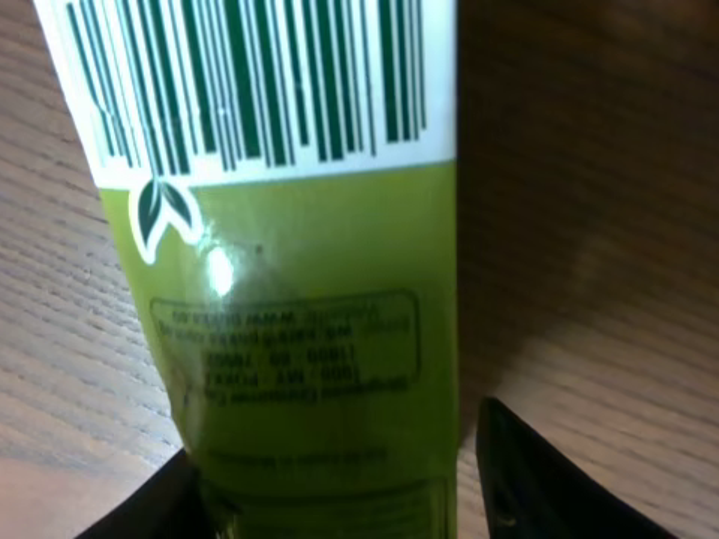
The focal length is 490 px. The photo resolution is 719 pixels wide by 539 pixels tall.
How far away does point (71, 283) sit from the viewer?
119mm

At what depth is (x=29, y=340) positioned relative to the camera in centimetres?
12.8

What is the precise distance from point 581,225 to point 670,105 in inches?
1.01

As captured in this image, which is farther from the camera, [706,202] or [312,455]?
[706,202]

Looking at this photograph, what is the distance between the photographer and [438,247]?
0.205ft

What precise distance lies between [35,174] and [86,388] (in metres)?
0.060

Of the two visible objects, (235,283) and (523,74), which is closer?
(235,283)

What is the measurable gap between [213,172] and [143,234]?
13 millimetres

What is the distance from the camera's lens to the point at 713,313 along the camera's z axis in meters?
0.102

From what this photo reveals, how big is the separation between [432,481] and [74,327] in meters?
0.101

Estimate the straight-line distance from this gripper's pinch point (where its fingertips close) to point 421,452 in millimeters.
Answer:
28

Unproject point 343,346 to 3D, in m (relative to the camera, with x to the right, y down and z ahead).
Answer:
(-0.002, 0.010, 0.063)

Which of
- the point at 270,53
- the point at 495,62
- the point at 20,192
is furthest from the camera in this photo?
the point at 20,192

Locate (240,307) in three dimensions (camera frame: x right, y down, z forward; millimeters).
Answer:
(-15, 5, 61)

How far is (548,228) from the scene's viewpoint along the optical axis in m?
0.099

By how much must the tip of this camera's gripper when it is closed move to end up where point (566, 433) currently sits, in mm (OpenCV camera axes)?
(52, 5, 23)

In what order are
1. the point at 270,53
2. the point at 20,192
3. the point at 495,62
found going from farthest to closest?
the point at 20,192
the point at 495,62
the point at 270,53

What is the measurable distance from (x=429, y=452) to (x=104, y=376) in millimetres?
99

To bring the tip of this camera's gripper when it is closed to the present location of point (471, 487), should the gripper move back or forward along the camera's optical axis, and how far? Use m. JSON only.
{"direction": "forward", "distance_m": 0.030}

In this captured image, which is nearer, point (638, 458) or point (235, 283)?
point (235, 283)

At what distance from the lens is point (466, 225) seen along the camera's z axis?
101 millimetres

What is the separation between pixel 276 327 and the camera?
6.2cm

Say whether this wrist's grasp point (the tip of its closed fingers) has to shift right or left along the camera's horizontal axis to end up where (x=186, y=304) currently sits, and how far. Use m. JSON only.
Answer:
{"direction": "left", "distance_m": 0.020}

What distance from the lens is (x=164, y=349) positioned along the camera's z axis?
67 mm

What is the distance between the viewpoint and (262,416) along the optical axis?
0.065 m

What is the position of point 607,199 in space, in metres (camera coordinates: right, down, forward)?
(0.048, -0.014, 0.096)
